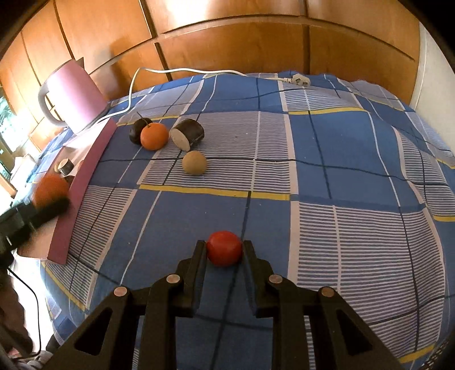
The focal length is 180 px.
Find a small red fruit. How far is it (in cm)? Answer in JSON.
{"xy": [224, 247], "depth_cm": 11.0}
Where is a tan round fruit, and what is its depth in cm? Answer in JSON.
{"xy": [194, 162], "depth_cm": 17.0}
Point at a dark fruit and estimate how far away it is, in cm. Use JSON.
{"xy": [136, 133], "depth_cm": 21.8}
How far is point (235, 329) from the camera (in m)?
0.09
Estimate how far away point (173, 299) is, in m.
0.07
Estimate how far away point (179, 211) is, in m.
0.16
